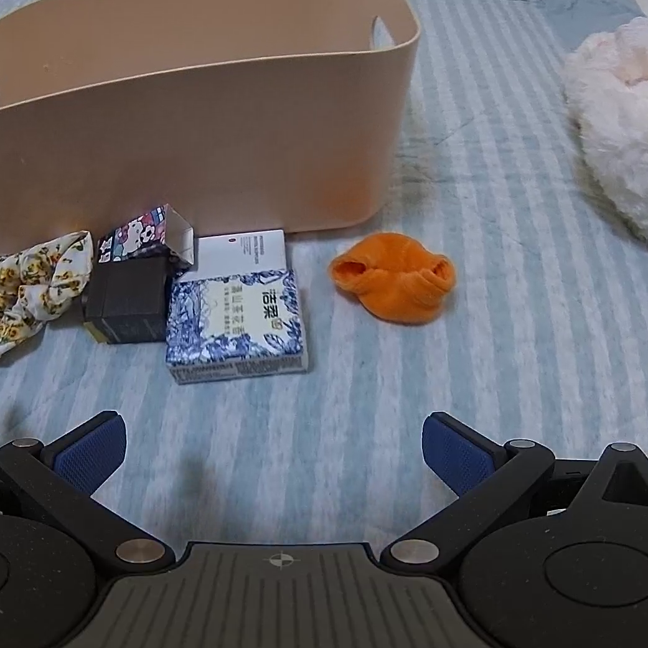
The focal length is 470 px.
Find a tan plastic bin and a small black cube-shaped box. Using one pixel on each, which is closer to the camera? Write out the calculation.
Tan plastic bin: pixel (233, 92), depth: about 17.0 cm
Small black cube-shaped box: pixel (126, 297), depth: about 21.0 cm
Depths: 17.0 < 21.0
Closer: tan plastic bin
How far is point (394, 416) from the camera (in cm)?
20.2
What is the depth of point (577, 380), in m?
0.203
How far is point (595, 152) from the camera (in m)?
0.226
